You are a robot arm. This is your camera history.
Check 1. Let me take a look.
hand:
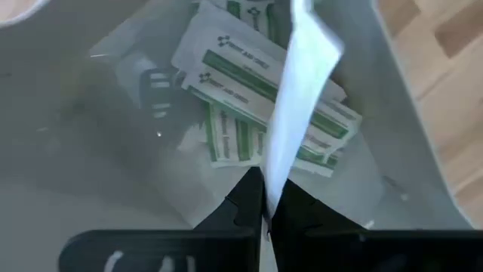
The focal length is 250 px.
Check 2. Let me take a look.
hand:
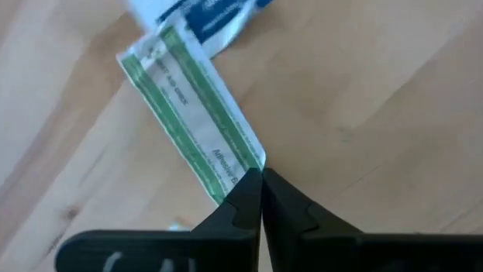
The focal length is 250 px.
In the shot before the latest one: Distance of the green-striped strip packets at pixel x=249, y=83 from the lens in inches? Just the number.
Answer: 5.0
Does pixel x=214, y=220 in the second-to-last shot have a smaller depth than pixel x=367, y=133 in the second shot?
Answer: Yes.
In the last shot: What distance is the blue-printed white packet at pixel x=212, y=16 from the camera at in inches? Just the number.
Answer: 4.0
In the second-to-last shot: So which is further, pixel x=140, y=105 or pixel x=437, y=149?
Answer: pixel x=437, y=149
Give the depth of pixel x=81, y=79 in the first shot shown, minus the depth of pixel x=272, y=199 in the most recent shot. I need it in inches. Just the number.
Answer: 1.7
